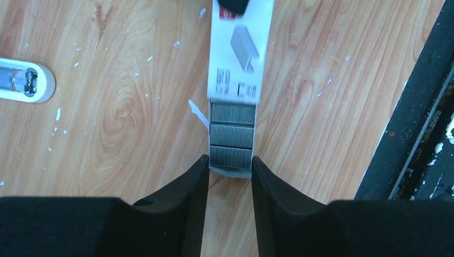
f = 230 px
### I'm curious how wide the ridged grey staple block at [226, 156] is. Use millimeters.
12 mm.

### what depth is the ridged grey staple block at [226, 156] at
A: 439 mm
B: 79 mm
C: 140 mm
D: 248 mm
C

### What's your best estimate of how long the ridged grey staple block at [226, 156] is?
A: 14 mm
B: 25 mm
B

